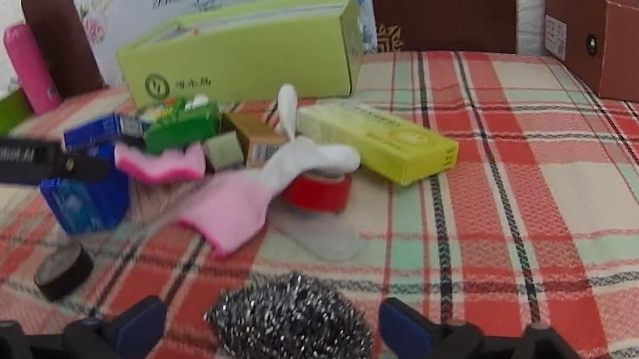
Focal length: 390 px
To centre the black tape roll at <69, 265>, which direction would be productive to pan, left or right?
Left

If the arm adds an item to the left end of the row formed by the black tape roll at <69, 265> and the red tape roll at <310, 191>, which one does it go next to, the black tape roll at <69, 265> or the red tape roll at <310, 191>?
The black tape roll

